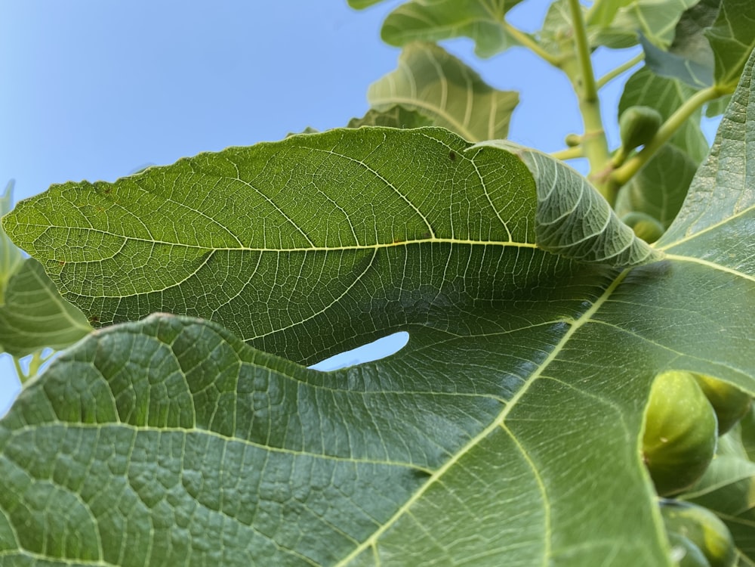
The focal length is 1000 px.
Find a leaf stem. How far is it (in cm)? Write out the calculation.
Location: (661, 137)
Edges: (610, 187), (714, 85)
Size in the image = √((714 - 610)² + (187 - 85)²) = 146 px
True size ≈ 7.2 cm
Distance from the camera = focal length × true size / size in the image = 1000 × 7.2 / 146 = 49.3 cm
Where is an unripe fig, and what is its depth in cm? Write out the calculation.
Location: (677, 432)
Edges: (676, 493), (680, 372)
Size in the image = √((680 - 676)² + (493 - 372)²) = 121 px
True size ≈ 3.8 cm
Distance from the camera = focal length × true size / size in the image = 1000 × 3.8 / 121 = 31.4 cm
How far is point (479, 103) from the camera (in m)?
0.634
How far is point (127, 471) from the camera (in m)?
0.269
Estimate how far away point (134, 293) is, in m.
0.335
